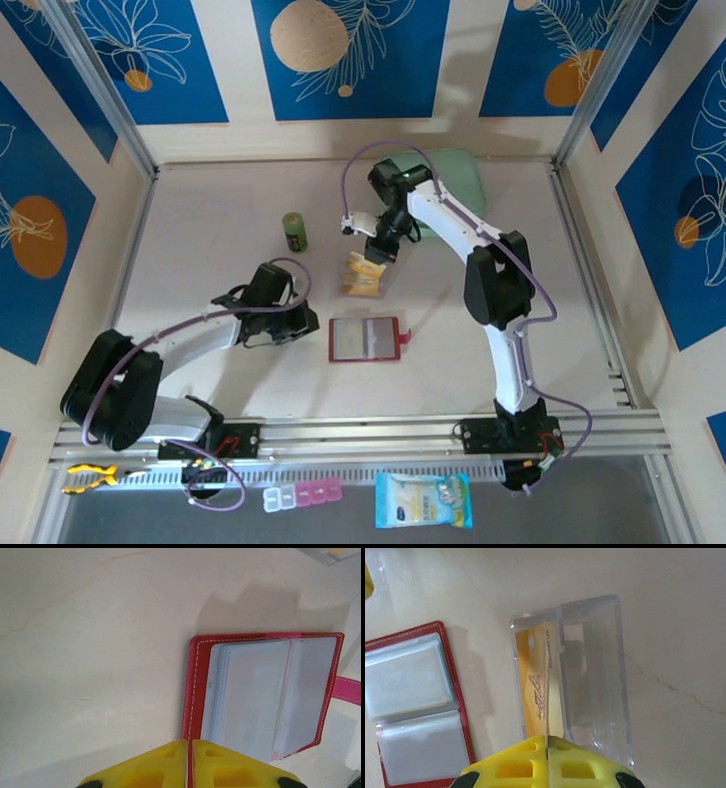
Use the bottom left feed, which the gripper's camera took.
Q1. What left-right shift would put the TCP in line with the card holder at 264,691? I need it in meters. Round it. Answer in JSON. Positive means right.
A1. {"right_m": 0.05}

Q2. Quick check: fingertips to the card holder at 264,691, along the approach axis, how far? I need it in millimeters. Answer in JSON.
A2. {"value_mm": 66}

